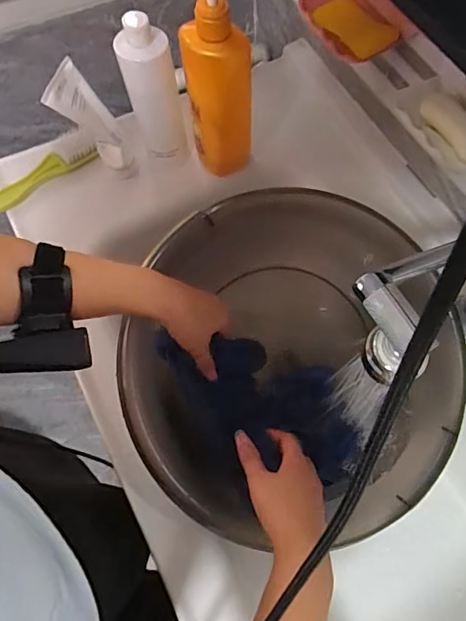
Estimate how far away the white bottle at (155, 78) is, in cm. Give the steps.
Edges: (131, 11), (178, 164)
True span ≈ 19.9 cm
Span in pixels = √((178 - 131)² + (164 - 11)²) = 160 px
Focal length ≈ 460 px
Distance from the camera = focal length × true span / span in pixels = 460 × 19.9 / 160 = 57.2 cm
